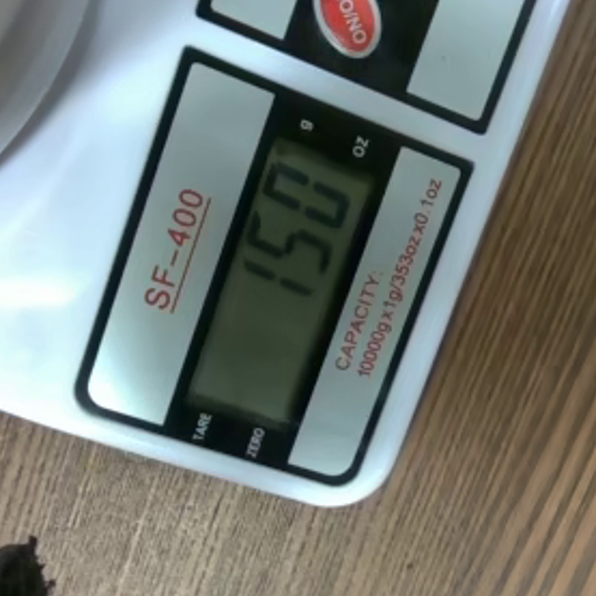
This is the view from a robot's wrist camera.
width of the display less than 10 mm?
nope
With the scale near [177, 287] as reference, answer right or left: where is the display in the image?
right
